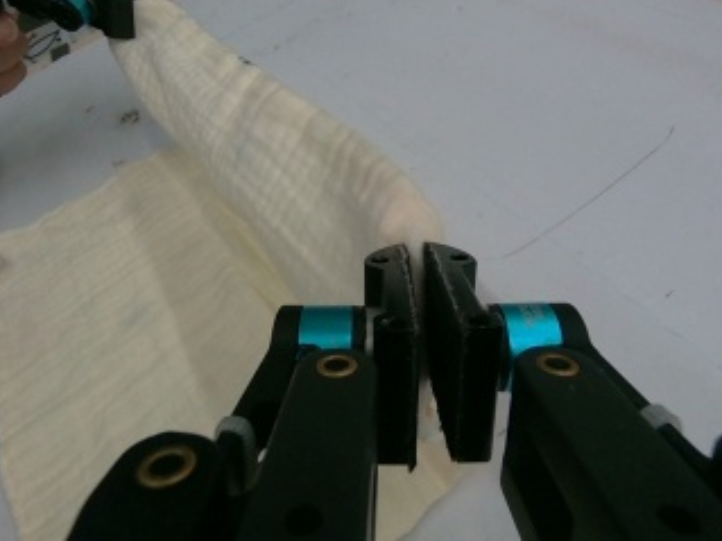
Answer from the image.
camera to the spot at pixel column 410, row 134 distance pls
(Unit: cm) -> The spot at pixel column 410, row 134 appears at a camera distance of 29.1 cm.
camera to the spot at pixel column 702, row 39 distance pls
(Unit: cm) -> The spot at pixel column 702, row 39 appears at a camera distance of 27.8 cm.
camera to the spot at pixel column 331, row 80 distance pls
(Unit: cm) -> The spot at pixel column 331, row 80 appears at a camera distance of 34.7 cm.
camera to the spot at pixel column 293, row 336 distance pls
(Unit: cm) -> The spot at pixel column 293, row 336 appears at a camera distance of 8.3 cm.
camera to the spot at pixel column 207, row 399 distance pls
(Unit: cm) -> The spot at pixel column 207, row 399 appears at a camera distance of 21.9 cm.
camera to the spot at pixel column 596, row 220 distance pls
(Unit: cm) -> The spot at pixel column 596, row 220 appears at a camera distance of 22.4 cm.
